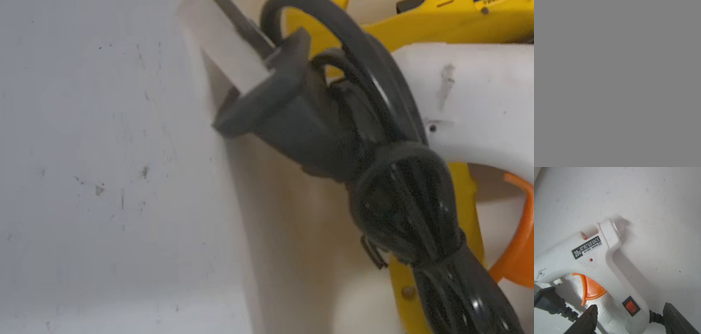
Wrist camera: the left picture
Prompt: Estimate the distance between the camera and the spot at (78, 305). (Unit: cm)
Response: 18.2 cm

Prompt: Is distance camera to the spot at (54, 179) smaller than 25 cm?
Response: Yes

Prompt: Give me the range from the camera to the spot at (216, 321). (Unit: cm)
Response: 17.2 cm

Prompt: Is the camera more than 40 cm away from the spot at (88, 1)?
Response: No

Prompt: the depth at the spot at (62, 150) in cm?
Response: 18.5 cm

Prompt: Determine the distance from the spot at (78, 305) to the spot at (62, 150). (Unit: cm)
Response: 5.0 cm

